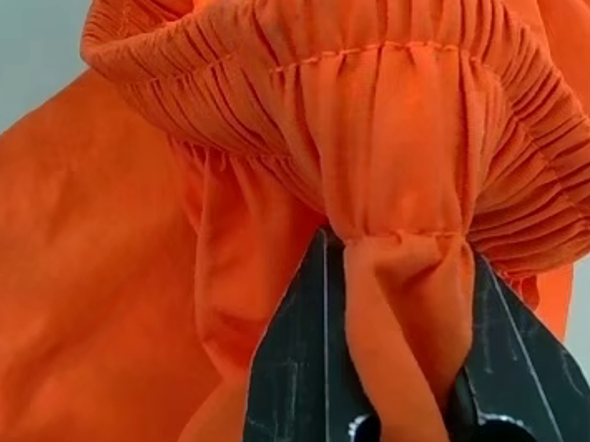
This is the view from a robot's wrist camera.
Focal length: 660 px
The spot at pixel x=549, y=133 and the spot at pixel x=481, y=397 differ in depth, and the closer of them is the spot at pixel x=481, y=397.
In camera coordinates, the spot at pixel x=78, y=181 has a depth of 0.22 meters.
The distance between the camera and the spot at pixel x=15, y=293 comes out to 0.21 meters.
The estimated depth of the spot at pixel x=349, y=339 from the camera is 0.06 meters.
